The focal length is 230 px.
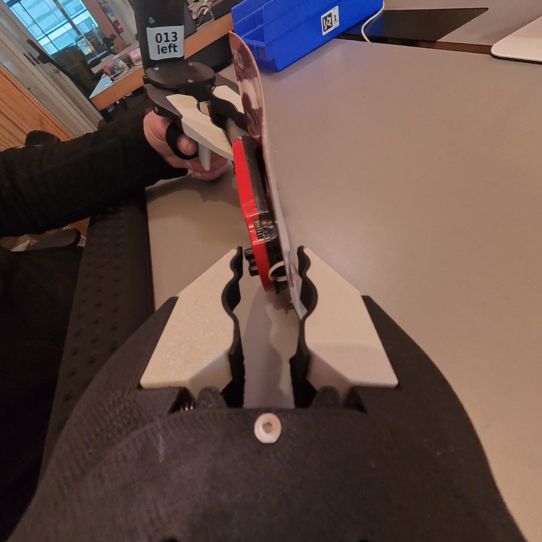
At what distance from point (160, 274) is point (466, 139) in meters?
0.359

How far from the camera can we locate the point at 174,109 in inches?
8.65

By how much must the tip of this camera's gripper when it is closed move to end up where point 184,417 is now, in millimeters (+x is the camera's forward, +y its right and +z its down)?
(-102, -20, 48)

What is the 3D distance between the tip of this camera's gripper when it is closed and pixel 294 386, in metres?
0.098

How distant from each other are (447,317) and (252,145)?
0.180m

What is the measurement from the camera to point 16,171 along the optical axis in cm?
31.1

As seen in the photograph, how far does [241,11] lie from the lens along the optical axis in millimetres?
553

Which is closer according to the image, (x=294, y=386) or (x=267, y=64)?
(x=294, y=386)

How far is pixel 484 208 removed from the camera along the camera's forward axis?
0.183 m

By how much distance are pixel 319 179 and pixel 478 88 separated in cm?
20.6

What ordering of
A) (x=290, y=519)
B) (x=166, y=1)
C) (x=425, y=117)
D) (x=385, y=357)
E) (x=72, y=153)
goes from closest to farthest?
1. (x=290, y=519)
2. (x=385, y=357)
3. (x=166, y=1)
4. (x=425, y=117)
5. (x=72, y=153)

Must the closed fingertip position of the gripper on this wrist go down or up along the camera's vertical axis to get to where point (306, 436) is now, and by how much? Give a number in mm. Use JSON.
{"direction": "down", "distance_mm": 50}

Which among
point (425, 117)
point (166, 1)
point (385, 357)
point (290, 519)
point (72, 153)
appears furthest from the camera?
point (72, 153)

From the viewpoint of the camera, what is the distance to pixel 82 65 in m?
3.977

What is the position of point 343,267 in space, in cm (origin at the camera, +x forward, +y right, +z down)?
(19.8, 6.3, -0.3)

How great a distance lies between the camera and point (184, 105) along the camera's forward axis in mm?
227

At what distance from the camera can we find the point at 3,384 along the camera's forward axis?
224 millimetres

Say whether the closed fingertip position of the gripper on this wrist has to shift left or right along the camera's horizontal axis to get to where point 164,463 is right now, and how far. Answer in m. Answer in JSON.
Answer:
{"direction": "left", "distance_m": 0.021}

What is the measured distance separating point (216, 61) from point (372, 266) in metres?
0.832

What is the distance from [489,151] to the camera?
8.26 inches

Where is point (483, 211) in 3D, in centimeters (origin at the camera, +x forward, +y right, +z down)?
(18.2, 17.0, -4.8)

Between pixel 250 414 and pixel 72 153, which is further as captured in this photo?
pixel 72 153

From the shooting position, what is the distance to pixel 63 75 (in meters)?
4.105

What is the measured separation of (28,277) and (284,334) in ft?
1.126

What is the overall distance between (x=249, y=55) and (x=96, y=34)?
618.4 centimetres

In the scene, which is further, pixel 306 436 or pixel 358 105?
pixel 358 105

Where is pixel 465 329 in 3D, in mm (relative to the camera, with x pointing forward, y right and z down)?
(145, 124, 37)
